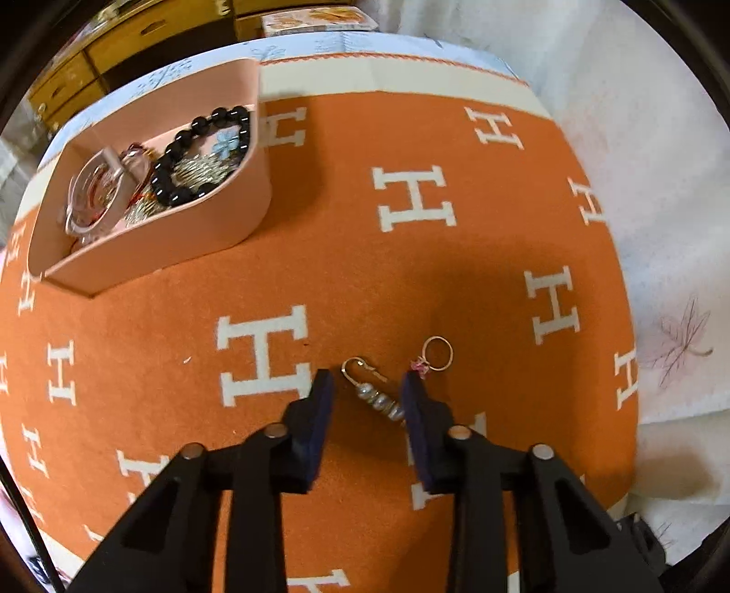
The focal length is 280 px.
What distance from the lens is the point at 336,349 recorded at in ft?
0.430

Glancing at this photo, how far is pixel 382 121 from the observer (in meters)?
0.165

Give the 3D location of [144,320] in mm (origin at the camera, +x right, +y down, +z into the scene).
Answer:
(-123, 7, 123)

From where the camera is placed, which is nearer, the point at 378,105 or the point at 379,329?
the point at 379,329

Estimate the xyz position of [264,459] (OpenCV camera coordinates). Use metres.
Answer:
(-0.027, 0.041, 0.066)

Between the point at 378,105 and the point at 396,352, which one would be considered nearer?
the point at 396,352

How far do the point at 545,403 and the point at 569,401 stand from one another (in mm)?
23

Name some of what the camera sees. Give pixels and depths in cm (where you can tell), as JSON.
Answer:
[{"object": "black bead bracelet", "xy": [200, 154]}, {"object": "orange H-pattern blanket", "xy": [410, 283], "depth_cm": 14.1}, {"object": "white curtain", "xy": [661, 182]}, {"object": "pink stone", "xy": [435, 355], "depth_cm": 13.5}, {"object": "pink box", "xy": [151, 246], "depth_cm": 10.7}, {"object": "pearl safety-pin brooch", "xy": [376, 397], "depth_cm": 12.4}]

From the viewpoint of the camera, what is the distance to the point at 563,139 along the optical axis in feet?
0.630

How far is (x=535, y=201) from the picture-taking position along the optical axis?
0.539 ft

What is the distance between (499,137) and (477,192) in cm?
7.3

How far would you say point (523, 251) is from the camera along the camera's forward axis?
0.504 feet

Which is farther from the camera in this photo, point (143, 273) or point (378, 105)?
point (378, 105)

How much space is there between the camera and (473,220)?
0.154 metres

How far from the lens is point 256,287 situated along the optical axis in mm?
133

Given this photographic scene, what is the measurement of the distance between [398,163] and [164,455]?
221 millimetres

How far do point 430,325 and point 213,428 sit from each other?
0.401 feet

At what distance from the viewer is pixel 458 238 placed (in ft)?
0.492
